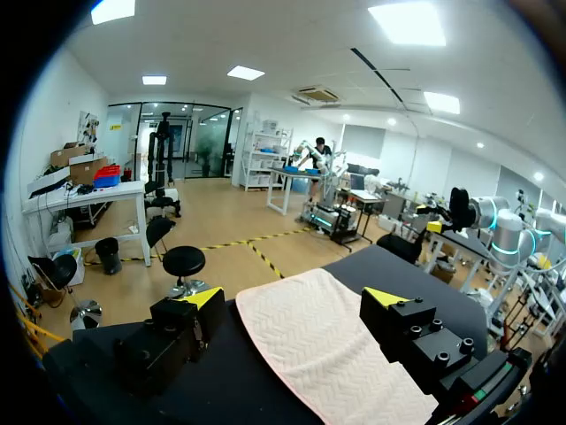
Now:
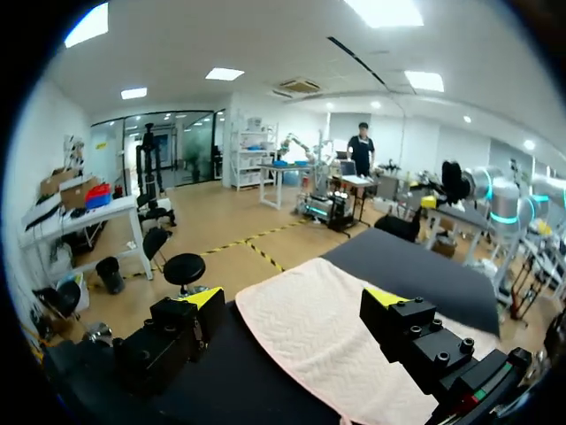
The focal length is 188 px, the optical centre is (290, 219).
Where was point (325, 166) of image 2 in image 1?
[334, 177]
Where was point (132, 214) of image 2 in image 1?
[138, 199]
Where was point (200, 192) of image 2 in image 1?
[208, 187]
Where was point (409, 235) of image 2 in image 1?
[409, 257]
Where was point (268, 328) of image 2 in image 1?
[264, 331]
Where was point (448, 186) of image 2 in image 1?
[455, 213]
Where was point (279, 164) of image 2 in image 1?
[289, 169]
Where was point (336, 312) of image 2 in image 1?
[332, 323]
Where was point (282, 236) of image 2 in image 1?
[285, 242]
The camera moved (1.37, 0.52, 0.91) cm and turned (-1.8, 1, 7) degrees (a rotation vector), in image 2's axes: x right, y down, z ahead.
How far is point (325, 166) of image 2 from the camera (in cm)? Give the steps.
In image 1: (334, 177)
Lens distortion: small
Corrected for the turn = (334, 177) rotated by (1.8, -1, -7) degrees = (325, 166)
Parallax in x = 325 − 325 = 0 px, too small to triangulate
Depth by eye ≈ 278.9 cm
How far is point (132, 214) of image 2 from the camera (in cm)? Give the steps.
In image 1: (138, 199)
Lens distortion: too large to triangulate
Depth by eye ≈ 102.7 cm
